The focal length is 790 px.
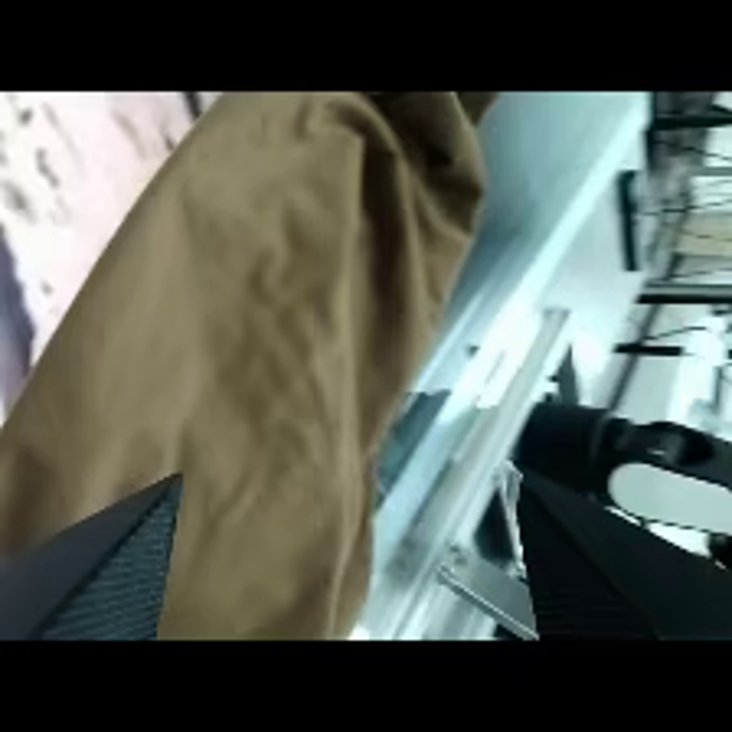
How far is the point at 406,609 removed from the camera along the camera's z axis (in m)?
0.60

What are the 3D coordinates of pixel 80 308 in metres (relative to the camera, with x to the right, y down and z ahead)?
(-0.113, -0.030, 0.339)

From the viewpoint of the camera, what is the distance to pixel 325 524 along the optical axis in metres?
0.50

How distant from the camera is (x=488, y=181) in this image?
672 mm

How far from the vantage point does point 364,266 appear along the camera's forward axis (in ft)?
1.75

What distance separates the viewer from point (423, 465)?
24.05 inches

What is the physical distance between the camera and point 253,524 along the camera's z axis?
1.486ft

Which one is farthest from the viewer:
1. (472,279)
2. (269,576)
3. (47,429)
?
(472,279)

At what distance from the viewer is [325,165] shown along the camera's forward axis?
46.6cm

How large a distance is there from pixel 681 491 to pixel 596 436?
8.3 cm

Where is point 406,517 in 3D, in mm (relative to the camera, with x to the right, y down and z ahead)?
(50, 106, 596)

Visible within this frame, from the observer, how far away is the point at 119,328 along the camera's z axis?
1.180 ft

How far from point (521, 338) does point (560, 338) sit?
0.06 m

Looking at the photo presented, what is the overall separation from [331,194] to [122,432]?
7.73 inches

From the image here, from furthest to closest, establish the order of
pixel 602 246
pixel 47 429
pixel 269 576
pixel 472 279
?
1. pixel 602 246
2. pixel 472 279
3. pixel 269 576
4. pixel 47 429

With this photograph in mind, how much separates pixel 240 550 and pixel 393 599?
187 millimetres

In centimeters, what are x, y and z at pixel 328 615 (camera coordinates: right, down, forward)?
(-0.8, 15.4, 50.7)

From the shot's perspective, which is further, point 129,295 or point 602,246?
point 602,246

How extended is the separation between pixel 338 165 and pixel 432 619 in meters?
0.38

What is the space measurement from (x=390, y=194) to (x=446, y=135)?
7.7 centimetres

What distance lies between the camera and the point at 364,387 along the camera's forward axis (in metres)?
0.55

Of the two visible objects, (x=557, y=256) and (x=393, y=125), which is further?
(x=557, y=256)

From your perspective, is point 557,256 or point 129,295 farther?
point 557,256
